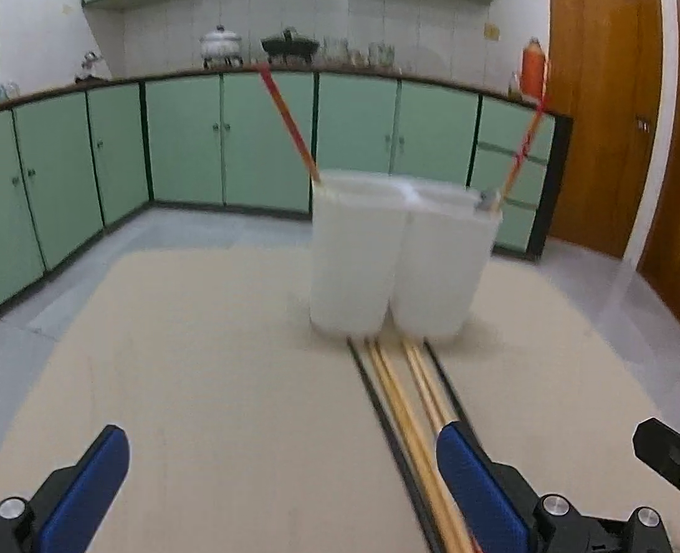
depth at pixel (301, 14) ... 1.83m
pixel (132, 227) camera depth ... 1.72m
estimated depth of pixel (579, 219) ... 2.12m
closest between pixel (602, 308) and pixel (219, 346) ... pixel (219, 346)
real distance pixel (336, 60) to pixel (547, 159) ... 1.06m
3D dist pixel (132, 227) to pixel (219, 346) ... 1.75m
